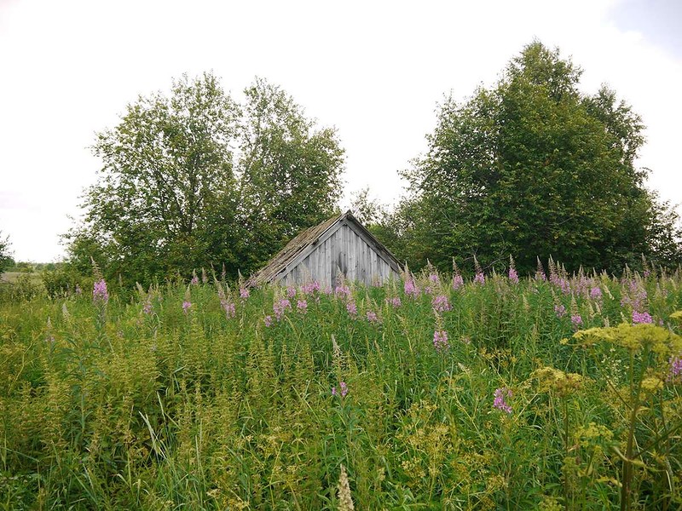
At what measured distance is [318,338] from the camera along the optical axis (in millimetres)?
5246

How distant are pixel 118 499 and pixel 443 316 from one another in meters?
4.02

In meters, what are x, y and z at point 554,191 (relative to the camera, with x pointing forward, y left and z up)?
(23.00, -12.05, 3.63)

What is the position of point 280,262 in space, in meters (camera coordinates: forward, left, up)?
(16.33, 2.44, -0.29)

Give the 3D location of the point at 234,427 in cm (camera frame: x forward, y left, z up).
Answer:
(338, 88, -143)

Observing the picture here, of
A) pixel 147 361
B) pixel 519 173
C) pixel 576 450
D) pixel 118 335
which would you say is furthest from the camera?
pixel 519 173

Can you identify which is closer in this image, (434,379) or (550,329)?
(434,379)

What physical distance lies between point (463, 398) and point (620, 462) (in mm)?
1200

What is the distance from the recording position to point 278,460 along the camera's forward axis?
2645 mm

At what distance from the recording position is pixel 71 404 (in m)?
3.43

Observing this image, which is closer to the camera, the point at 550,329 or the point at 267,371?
the point at 267,371

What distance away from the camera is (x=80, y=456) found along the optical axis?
3.15m

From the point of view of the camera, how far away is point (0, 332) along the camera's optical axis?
216 inches

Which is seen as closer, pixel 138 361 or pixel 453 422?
pixel 453 422

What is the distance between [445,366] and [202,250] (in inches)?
866

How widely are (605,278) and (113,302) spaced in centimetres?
1073

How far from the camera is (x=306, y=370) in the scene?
400 cm

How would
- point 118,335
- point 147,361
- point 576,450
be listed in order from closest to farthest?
point 576,450, point 147,361, point 118,335

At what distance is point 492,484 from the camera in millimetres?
2330

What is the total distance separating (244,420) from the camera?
12.1ft

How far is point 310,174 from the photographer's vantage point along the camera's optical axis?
3092 centimetres

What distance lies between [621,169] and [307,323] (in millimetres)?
31635

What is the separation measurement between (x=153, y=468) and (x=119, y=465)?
568 millimetres
